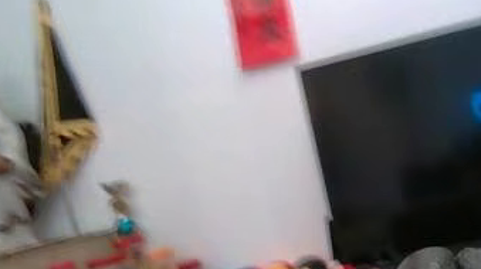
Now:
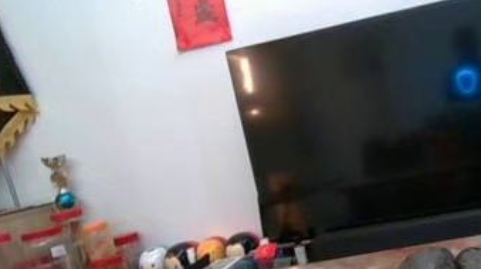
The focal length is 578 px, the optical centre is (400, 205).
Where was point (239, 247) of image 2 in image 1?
out of view
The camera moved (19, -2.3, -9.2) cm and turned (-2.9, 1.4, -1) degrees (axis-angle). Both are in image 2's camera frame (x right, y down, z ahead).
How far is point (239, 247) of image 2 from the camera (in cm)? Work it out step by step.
Match in image 1: out of view, so can't triangulate
Depth ≈ 181.7 cm
